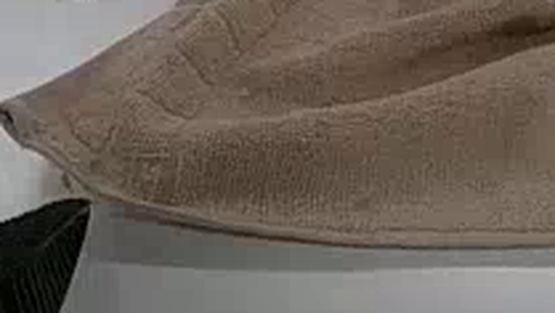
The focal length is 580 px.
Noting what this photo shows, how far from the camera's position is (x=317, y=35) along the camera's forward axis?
0.283m

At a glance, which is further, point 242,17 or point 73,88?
point 242,17

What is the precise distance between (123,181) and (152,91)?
0.140ft

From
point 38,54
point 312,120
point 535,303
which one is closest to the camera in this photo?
point 535,303

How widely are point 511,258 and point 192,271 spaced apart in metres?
0.116

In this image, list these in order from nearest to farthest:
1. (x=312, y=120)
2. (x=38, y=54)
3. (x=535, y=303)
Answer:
(x=535, y=303) < (x=312, y=120) < (x=38, y=54)

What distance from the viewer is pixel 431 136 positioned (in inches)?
9.15

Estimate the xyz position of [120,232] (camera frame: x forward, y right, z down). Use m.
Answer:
(0.207, -0.054, 0.026)

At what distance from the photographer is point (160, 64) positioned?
245 mm

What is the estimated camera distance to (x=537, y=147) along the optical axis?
0.243 metres

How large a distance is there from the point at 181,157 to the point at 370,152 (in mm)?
73

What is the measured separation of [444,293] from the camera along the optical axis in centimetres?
20.3

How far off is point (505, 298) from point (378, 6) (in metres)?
0.162

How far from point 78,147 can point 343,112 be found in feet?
0.340

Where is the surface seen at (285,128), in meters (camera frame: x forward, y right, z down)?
(0.224, 0.003, -0.011)

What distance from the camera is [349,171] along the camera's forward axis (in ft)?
0.738

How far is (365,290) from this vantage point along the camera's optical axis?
0.200 m

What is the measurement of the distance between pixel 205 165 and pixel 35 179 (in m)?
0.064

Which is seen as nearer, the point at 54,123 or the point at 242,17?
the point at 54,123

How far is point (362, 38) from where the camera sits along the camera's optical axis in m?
0.266

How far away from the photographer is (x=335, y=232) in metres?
0.213

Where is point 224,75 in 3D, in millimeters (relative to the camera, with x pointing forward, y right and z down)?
(260, -24, -37)

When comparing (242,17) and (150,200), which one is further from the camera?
(242,17)
